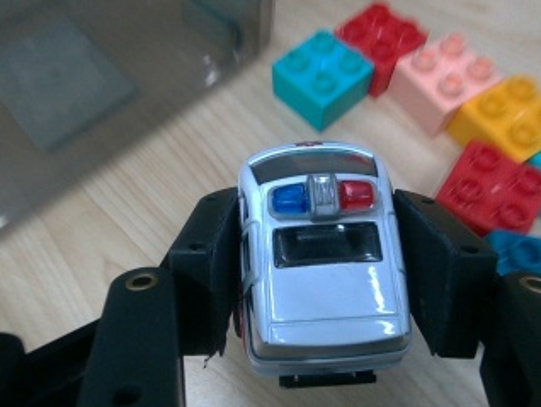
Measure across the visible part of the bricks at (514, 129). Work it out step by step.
Real size ≈ 3.0 cm
Endpoints: (489, 88), (530, 155)
Size in pixels = sqrt((530 - 489)^2 + (155 - 88)^2) = 79 px
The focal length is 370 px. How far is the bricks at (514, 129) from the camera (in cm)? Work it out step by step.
Distance from the camera = focal length * real size / size in pixels = 370 * 3.0 / 79 = 14.1 cm
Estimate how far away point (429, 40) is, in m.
0.188
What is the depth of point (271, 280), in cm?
6.7
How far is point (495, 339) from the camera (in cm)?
6.5
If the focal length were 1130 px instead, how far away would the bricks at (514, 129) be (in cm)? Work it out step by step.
Distance from the camera = focal length * real size / size in pixels = 1130 * 3.0 / 79 = 42.9 cm
